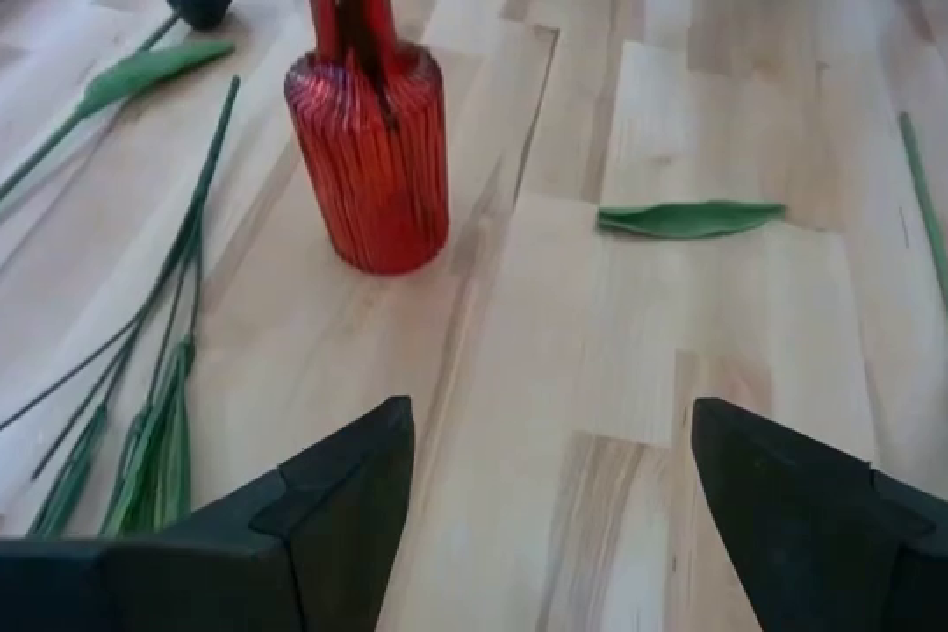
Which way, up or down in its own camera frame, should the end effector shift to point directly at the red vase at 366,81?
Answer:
up
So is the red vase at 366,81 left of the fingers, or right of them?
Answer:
left
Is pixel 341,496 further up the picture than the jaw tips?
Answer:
no
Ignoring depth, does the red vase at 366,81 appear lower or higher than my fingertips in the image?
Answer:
higher
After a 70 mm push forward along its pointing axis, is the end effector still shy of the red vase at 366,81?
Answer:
yes
